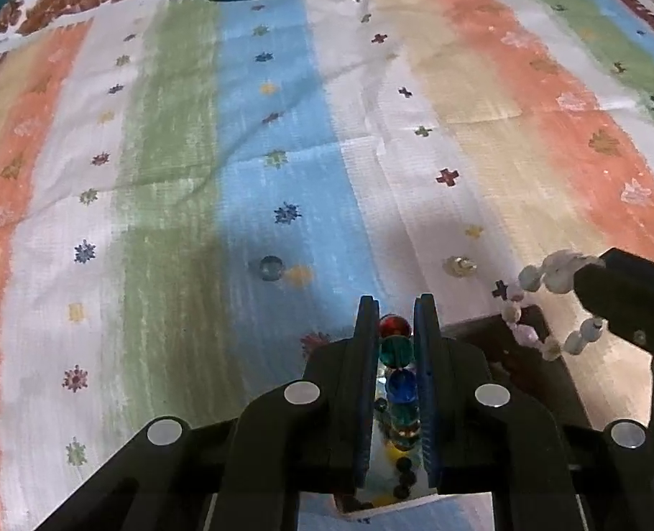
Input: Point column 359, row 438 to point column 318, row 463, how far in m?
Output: 0.009
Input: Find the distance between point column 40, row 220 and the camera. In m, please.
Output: 0.372
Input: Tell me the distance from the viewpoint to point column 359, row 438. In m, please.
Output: 0.076
